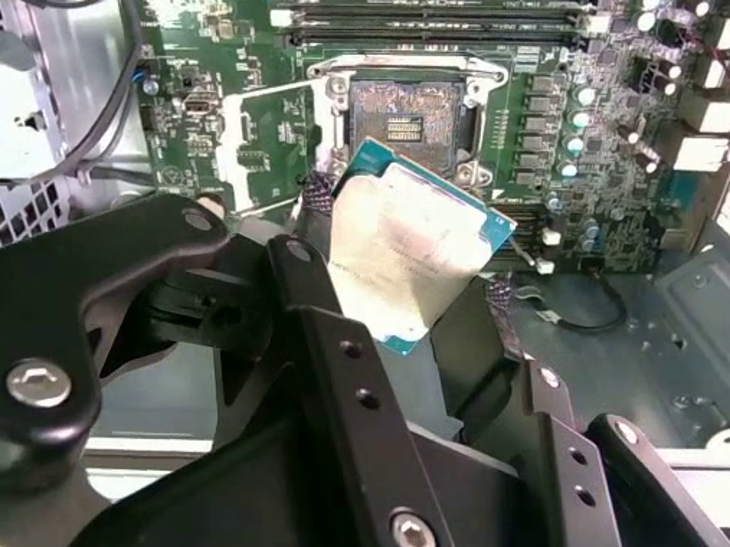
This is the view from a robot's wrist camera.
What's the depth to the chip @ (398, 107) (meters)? The chip @ (398, 107) lies at roughly 0.30 m from the camera.
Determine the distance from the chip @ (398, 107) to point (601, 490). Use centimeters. In the real scene, the chip @ (398, 107) and point (601, 490) are separated by 25 cm, point to point.
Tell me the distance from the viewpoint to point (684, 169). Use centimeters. Along the camera's viewing axis, point (684, 169) is 30 cm out.
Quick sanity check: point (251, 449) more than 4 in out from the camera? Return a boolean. False
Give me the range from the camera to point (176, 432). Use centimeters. The z-distance from the camera to point (176, 432) is 24 cm.
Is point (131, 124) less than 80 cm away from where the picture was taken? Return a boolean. True
